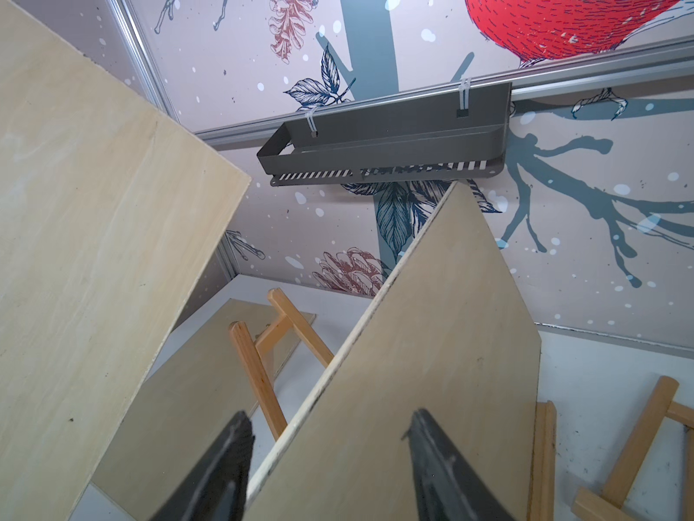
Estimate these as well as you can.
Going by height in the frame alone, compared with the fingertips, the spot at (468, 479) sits lower.
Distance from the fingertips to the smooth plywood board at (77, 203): 26.3 centimetres.
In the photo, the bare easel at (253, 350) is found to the left of the gripper.
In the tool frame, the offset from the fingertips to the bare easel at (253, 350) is 8.1 centimetres to the left, 12.5 centimetres down and 16.5 centimetres forward.
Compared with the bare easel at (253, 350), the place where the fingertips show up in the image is lower.
